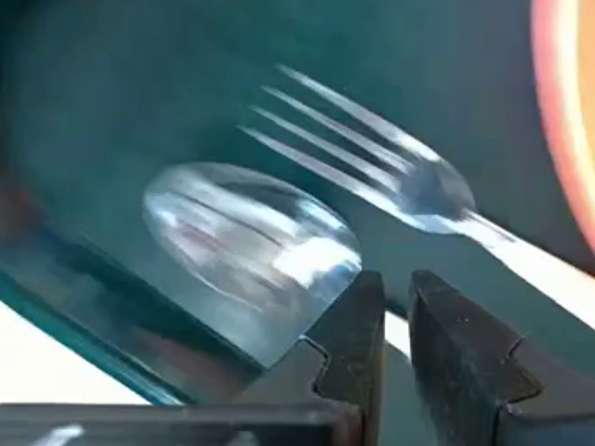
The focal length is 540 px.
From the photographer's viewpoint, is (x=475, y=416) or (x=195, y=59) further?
(x=195, y=59)

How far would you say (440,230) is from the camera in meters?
0.17

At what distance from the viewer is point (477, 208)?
170 millimetres

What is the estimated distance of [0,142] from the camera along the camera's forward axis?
6.84 inches

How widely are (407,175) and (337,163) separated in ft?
0.07

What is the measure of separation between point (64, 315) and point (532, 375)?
0.15 metres

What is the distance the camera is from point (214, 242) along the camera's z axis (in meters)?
0.17

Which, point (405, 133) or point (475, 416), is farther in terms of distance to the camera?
point (405, 133)

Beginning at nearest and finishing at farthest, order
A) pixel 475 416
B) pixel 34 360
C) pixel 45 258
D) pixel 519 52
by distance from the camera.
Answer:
pixel 475 416, pixel 519 52, pixel 45 258, pixel 34 360

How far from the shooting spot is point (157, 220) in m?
0.17

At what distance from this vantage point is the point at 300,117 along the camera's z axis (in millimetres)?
165

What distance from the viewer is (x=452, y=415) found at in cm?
7.6

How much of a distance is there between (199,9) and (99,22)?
0.03 meters

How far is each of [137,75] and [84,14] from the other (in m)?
0.02

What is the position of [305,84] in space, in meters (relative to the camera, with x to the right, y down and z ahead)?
(0.003, -0.042, 0.162)

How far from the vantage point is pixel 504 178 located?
0.17 m

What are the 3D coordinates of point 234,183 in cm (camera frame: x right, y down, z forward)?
(-1.9, -1.2, 16.8)
